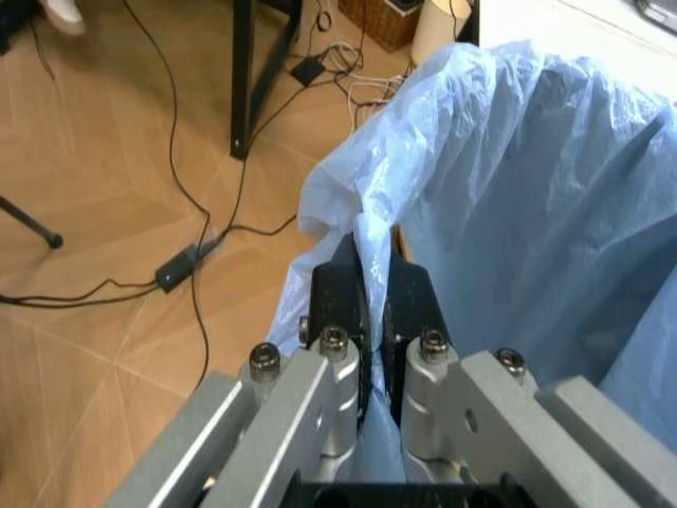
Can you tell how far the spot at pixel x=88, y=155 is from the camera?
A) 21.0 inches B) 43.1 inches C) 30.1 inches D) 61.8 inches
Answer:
B
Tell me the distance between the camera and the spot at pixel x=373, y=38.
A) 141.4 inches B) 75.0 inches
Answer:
B
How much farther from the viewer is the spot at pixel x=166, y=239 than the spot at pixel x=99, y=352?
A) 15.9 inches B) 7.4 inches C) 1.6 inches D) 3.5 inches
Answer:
B
